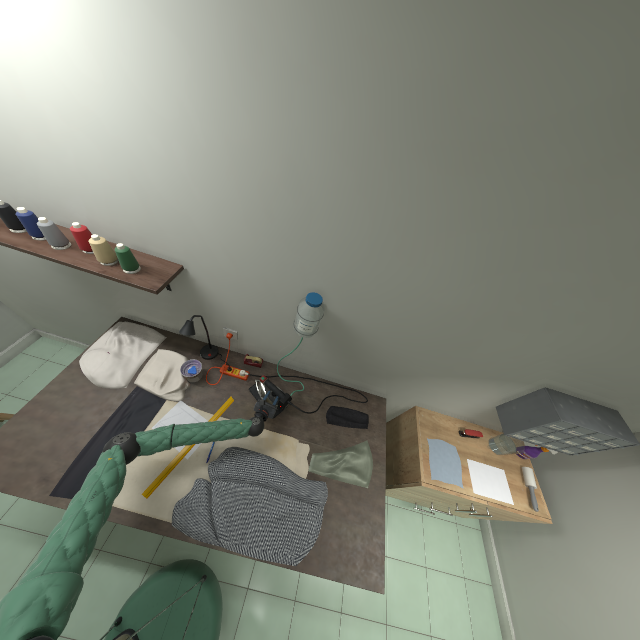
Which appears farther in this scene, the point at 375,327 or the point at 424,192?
the point at 375,327

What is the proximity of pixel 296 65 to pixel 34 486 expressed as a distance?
170.9cm

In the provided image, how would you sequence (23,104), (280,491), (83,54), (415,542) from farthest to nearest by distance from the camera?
1. (415,542)
2. (280,491)
3. (23,104)
4. (83,54)

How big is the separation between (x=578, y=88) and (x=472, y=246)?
340mm

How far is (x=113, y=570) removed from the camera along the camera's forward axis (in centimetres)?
130.5

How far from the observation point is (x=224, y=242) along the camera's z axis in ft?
2.845

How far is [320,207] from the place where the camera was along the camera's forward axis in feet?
2.288

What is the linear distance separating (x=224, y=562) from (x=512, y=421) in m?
1.925

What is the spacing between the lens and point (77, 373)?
1194mm

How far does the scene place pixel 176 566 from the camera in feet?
4.129

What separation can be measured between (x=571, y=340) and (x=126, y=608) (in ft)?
7.789

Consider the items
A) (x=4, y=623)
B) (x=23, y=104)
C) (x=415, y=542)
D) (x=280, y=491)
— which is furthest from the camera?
(x=415, y=542)

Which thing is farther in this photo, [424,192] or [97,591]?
[97,591]

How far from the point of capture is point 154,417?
3.779 feet

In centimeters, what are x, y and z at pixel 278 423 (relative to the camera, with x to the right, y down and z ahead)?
(-23.5, 58.6, 127.4)

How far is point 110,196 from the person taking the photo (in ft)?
2.694

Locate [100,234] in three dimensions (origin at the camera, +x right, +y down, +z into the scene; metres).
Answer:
(-0.945, -0.368, 0.969)

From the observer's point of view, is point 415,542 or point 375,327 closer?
point 375,327

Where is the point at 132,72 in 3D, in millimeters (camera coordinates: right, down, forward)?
(-461, -608, 552)

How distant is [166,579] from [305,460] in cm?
97.4

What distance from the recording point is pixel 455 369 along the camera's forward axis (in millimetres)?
1153

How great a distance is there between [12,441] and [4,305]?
1401 mm

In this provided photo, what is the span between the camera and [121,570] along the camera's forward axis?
51.63 inches
